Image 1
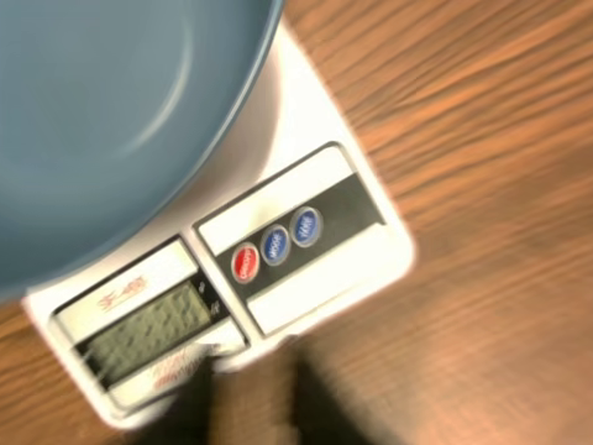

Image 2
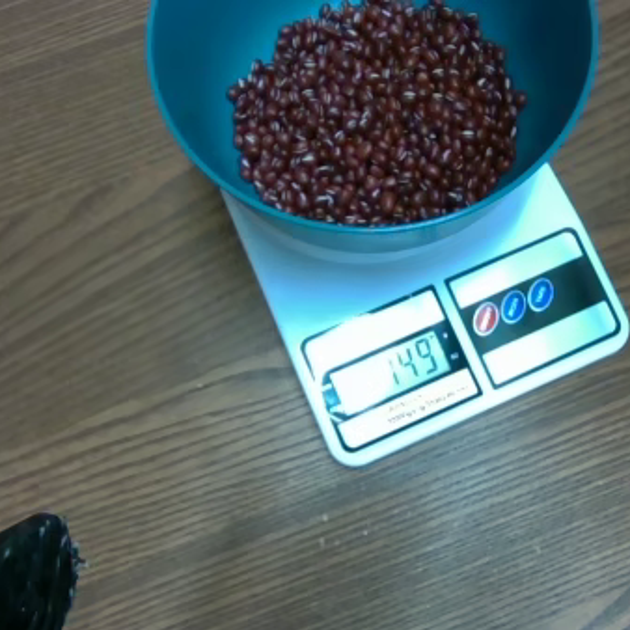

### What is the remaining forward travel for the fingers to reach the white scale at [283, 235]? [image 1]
About 7.3 cm along the axis.

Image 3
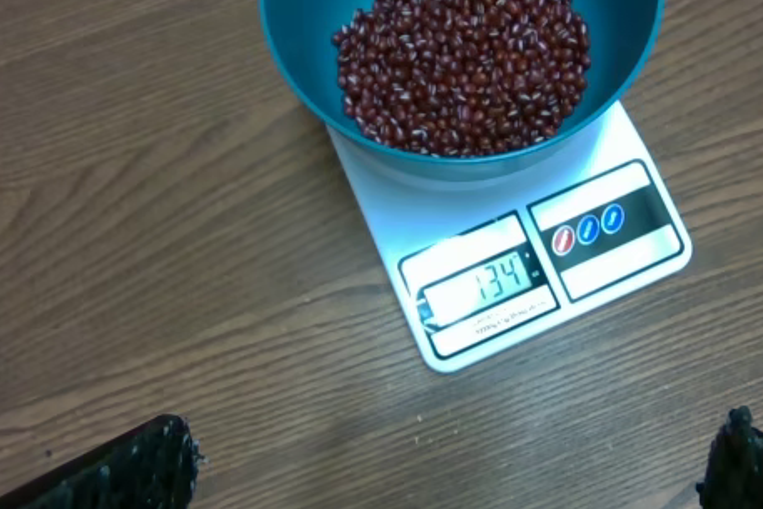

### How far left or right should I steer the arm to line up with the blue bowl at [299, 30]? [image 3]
Approximately 7.3 cm left.

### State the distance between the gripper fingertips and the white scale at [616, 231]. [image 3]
21.1 cm, roughly.

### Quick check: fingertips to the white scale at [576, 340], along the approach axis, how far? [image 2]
18.3 cm in the pointing direction.

